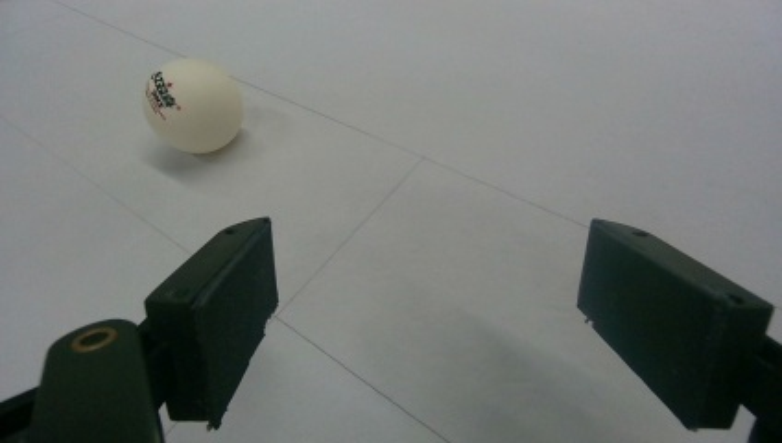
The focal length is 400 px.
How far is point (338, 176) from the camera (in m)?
0.173
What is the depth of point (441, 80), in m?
0.218
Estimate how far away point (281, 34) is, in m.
0.258
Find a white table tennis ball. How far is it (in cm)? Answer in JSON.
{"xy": [190, 95], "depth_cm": 15.9}
